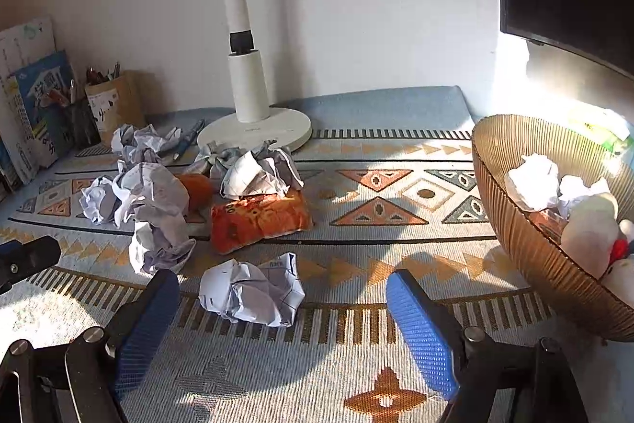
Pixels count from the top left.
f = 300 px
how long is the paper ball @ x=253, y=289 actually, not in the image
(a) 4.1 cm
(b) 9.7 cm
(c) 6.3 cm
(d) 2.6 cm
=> c
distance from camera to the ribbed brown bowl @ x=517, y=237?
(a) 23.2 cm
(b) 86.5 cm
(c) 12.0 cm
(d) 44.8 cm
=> c
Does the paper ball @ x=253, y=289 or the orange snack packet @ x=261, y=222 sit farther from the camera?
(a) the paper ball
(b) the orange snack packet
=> b
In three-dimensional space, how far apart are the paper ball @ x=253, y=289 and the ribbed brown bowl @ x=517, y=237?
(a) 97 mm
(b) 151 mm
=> b
